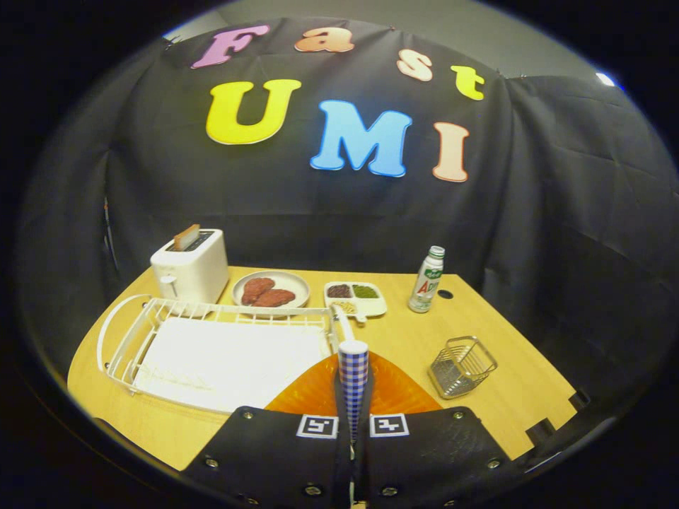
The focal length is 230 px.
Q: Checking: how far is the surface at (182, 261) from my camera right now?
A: The surface at (182, 261) sits about 38.1 centimetres away.
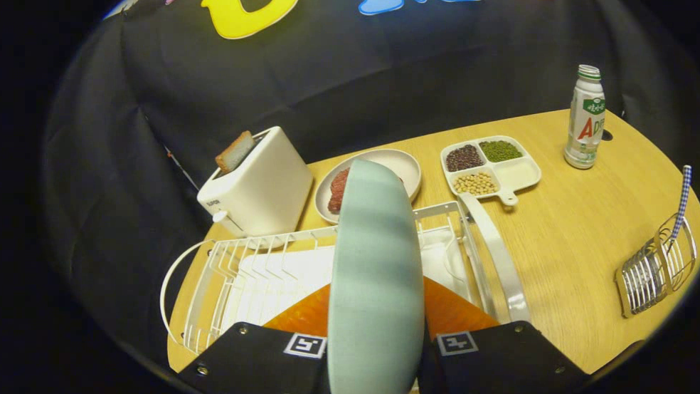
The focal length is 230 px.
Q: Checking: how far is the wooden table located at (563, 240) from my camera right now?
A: The wooden table located at (563, 240) sits about 19.9 centimetres away.
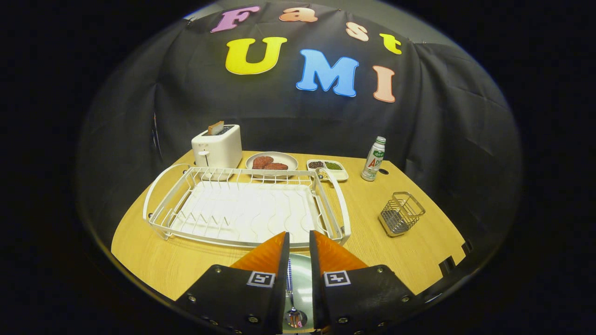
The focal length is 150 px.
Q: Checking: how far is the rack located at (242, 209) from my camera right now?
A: The rack located at (242, 209) sits about 35.6 centimetres away.
